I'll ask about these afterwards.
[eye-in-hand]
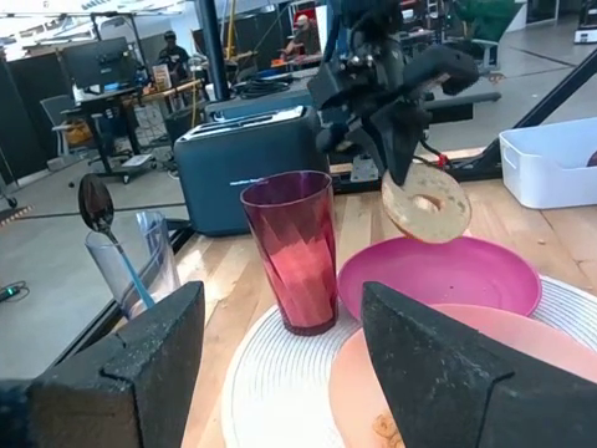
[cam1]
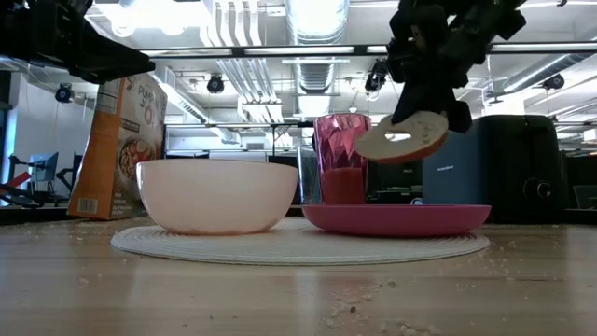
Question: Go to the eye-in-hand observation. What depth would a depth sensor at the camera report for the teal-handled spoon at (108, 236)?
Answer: around 41.6 cm

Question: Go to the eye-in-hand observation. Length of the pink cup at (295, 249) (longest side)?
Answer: around 17.0 cm

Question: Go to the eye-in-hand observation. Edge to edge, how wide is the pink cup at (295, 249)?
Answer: around 7.4 cm

